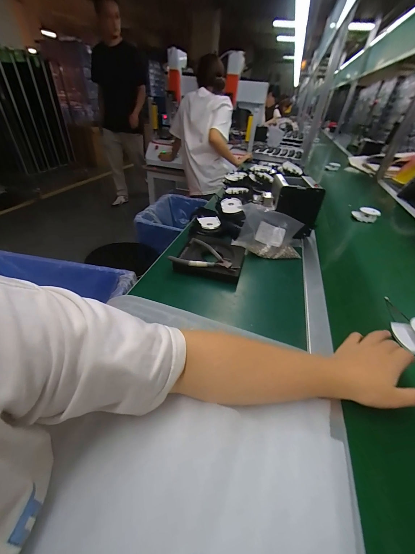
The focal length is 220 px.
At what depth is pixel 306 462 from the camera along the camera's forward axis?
24.3cm

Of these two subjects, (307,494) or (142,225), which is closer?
(307,494)

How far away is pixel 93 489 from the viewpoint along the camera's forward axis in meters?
0.23

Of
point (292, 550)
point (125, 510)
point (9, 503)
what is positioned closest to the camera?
point (9, 503)

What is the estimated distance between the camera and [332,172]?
1482mm

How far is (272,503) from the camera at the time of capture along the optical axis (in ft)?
0.72

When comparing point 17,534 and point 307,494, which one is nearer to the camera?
point 17,534

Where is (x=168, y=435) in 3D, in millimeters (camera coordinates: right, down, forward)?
(-46, 186, 264)

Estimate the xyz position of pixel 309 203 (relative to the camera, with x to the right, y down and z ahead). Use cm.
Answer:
(27.9, -20.3, 61.7)

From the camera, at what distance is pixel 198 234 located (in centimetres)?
61.4

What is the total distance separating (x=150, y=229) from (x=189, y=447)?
3.098 feet

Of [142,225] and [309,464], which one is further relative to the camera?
[142,225]

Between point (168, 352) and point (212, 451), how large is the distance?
0.12 meters

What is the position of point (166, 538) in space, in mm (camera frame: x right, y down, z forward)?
(-38, 243, 209)

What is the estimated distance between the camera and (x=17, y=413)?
0.17 m

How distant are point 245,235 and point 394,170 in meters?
1.34

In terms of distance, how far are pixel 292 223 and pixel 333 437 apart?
467mm

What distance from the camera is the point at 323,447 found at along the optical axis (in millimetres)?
254

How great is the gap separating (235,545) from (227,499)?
0.100 ft

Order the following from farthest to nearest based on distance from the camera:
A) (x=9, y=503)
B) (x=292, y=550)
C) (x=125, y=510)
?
(x=125, y=510) → (x=292, y=550) → (x=9, y=503)

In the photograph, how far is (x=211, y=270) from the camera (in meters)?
0.49

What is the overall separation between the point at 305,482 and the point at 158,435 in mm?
163

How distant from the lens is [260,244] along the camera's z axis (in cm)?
57.6
